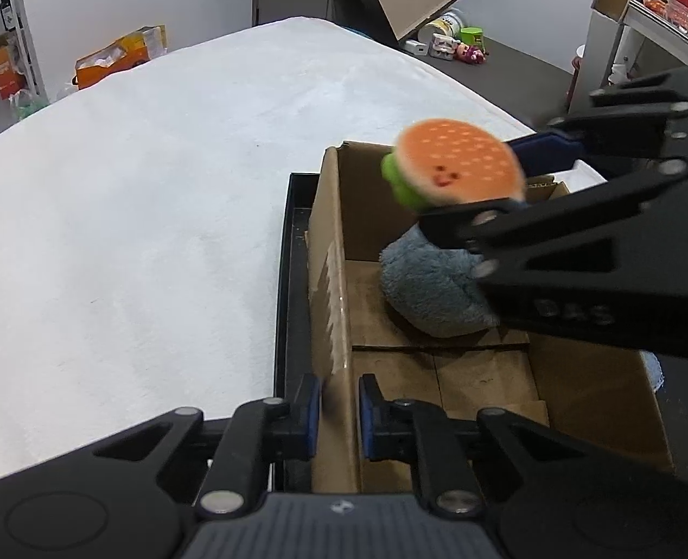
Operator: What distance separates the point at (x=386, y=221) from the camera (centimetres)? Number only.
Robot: 25.1
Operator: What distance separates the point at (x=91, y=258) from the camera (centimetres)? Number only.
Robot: 27.6
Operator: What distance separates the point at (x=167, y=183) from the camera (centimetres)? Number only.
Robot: 33.5
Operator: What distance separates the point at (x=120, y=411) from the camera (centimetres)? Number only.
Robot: 21.0
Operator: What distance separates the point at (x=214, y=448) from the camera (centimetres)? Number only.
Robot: 9.0
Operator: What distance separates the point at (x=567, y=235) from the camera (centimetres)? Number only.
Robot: 8.7
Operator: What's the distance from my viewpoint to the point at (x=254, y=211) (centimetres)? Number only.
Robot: 32.0
